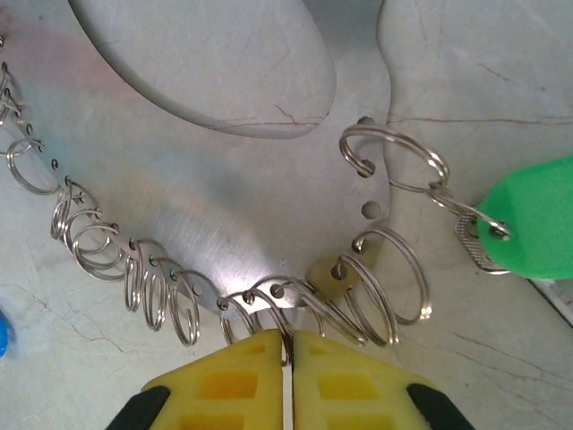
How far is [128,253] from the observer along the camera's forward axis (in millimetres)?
128

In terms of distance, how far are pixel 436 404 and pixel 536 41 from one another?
6.8cm

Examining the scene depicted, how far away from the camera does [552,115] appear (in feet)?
0.218

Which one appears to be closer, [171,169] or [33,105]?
[171,169]

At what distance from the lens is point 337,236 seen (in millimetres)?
90

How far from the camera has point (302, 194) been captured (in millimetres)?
93

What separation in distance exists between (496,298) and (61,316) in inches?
6.66

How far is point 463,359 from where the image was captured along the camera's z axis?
0.266 feet

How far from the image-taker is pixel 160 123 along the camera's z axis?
11.1 centimetres

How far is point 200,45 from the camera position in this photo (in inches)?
3.95

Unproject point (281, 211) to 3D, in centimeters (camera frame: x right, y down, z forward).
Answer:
(0.0, -0.1, 9.7)

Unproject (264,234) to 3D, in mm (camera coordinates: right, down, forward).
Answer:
(-5, 5, 100)

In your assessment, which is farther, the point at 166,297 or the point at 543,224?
the point at 166,297

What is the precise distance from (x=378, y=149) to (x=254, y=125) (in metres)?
0.034

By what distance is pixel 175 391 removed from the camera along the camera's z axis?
0.205 ft

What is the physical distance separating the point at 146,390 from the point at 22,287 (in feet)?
0.477

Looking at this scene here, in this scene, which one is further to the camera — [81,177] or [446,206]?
[81,177]

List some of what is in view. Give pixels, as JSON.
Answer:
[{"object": "keyring", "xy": [173, 301]}]
